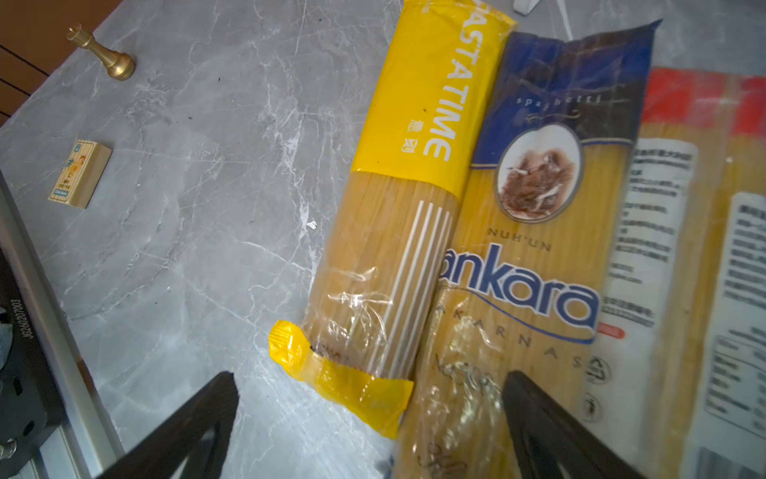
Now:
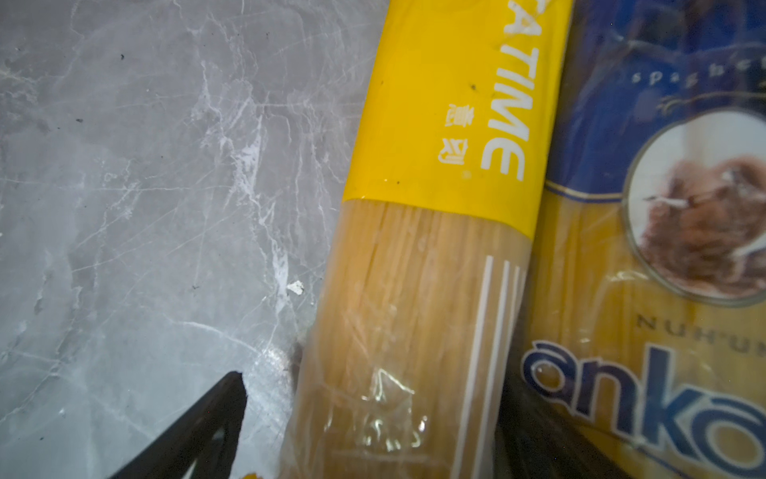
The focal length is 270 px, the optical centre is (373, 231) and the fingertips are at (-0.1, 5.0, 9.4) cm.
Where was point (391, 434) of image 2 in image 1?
[360, 285]
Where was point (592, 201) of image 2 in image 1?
[483, 168]
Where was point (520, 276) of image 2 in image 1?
[443, 213]
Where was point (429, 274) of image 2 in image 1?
[391, 211]
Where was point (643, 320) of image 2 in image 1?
[491, 231]
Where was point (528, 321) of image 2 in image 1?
[451, 240]
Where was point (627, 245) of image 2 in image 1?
[494, 192]
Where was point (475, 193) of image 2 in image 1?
[419, 168]
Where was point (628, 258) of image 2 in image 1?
[493, 200]
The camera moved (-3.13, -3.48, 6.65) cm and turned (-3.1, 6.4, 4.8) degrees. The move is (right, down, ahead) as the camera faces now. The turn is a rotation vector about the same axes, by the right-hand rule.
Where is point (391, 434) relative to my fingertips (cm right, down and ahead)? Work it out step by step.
Match in image 1: (360, 285)
Lens distortion: small
With the camera's turn undone = (360, 285) rotated by (3.1, -6.4, -4.8) degrees = (334, 273)
Shift in y = 273 − 434 = -161 px
Pixels from centre = 273 − 231 = 42 px
Depth = (focal length × move down − pixels from centre × move ahead) / shift = (270 × (-3.48) − 42 × 6.65) / (-161) = (-939.6 − 279.3) / (-161) = -1218.9 / (-161) = 7.6 cm
Right of the camera ≈ 0.5 cm
Down from the camera ≈ 5.4 cm
From the fingertips = (right, down, depth) − fingertips = (0.5, 5.4, 7.6) − (-0.1, 5.0, 9.4) = (0.6, 0.4, -1.8) cm
Between the fingers? yes
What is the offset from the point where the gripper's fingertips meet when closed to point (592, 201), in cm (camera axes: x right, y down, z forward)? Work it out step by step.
Match in image 1: (483, 168)
Lens distortion: small
With the camera's turn undone = (483, 168) rotated by (3.1, -6.4, -4.8) degrees = (445, 147)
Shift in x = 445 − 592 = -147 px
Pixels from centre = 445 − 373 = 72 px
Depth = (focal length × move right − pixels from centre × move ahead) / shift = (270 × (-3.13) − 72 × 6.65) / (-147) = (-845.1 − 478.8) / (-147) = -1323.9 / (-147) = 9.0 cm
Right of the camera = (x − centre x) × depth / focal length = (592 − 373) × 9.0 / 270 = 7.3 cm
Down from the camera = (y − centre y) × depth / focal length = (201 − 231) × 9.0 / 270 = -1.0 cm
From the fingertips = (right, down, depth) − fingertips = (7.3, -1.0, 9.0) − (-0.1, 5.0, 9.4) = (7.4, -6.0, -0.4) cm
Between the fingers? no
